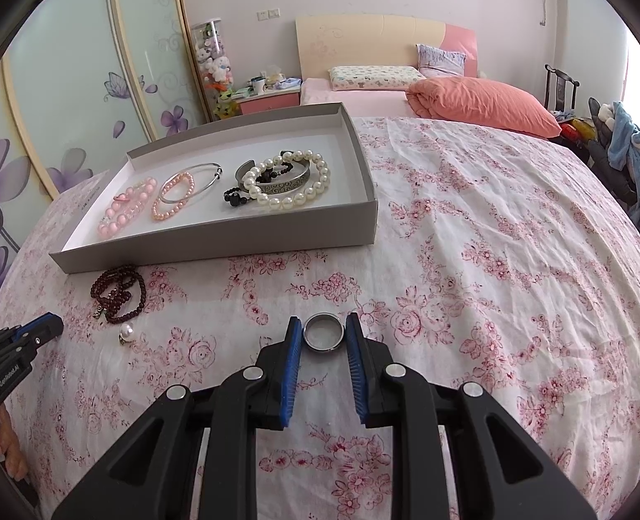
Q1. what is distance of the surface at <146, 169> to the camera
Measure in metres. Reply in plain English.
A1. The surface at <146, 169> sits about 0.287 m away.

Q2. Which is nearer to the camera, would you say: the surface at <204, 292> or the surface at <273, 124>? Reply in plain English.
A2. It looks like the surface at <204, 292> is nearer.

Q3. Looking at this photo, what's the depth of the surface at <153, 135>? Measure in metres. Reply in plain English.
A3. 1.181 m from the camera.

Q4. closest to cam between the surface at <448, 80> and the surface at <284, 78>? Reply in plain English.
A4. It looks like the surface at <448, 80> is nearer.

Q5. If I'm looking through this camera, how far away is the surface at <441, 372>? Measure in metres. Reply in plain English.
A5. I'd estimate 0.105 m.

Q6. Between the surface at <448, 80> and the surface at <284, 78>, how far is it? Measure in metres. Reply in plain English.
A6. Close to 1.258 m.

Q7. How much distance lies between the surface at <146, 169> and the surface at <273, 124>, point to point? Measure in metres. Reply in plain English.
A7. That's roughly 0.195 m.

